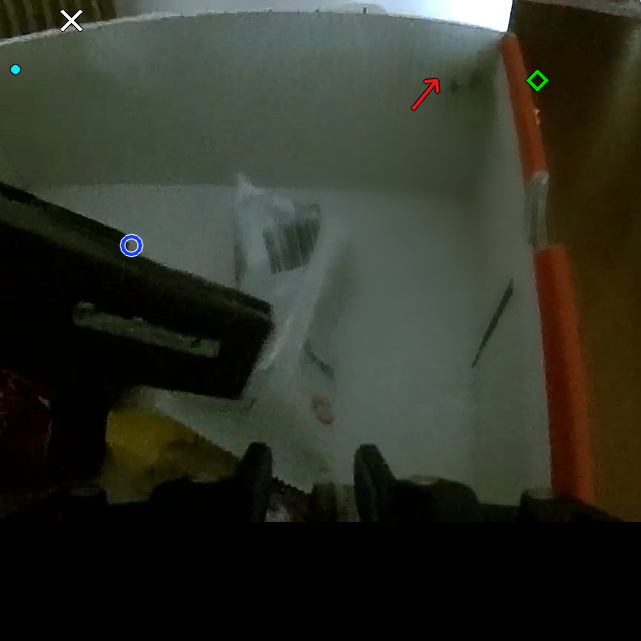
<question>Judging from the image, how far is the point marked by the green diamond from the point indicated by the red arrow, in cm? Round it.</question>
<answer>160 centimeters</answer>
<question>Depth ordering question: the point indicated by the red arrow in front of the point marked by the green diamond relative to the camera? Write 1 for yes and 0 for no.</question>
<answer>1</answer>
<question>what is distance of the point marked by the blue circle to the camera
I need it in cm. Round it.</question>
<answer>29 centimeters</answer>
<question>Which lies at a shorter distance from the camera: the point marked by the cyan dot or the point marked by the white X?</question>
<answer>the point marked by the cyan dot</answer>
